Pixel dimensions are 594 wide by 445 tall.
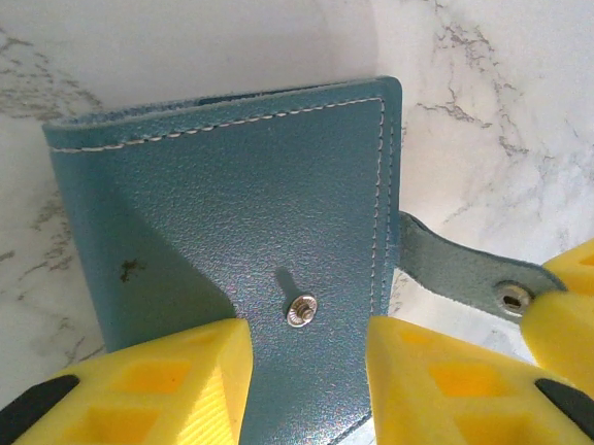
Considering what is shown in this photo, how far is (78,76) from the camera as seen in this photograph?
0.067m

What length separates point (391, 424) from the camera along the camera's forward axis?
2.89 inches

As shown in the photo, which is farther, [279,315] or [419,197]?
[419,197]

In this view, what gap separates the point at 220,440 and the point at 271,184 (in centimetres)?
5.0

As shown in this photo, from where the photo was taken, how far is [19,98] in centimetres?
6.3

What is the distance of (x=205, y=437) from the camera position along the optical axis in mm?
65

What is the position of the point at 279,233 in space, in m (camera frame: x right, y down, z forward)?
(-0.004, 0.002, 0.090)

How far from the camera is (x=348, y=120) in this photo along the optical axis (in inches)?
3.59

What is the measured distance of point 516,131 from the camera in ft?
0.537

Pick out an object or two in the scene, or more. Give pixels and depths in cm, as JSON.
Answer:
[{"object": "teal wallet", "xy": [231, 234], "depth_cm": 8.2}]

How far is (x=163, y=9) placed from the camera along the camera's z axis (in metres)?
0.071

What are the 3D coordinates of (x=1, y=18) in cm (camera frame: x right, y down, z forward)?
(-4.4, -3.0, 5.9)

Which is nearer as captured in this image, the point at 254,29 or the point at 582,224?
the point at 254,29

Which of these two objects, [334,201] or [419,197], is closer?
[334,201]

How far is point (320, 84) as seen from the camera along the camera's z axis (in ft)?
0.317

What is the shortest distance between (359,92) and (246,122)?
31 millimetres

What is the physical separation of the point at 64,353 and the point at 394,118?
0.092m

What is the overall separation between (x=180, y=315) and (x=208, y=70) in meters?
0.049
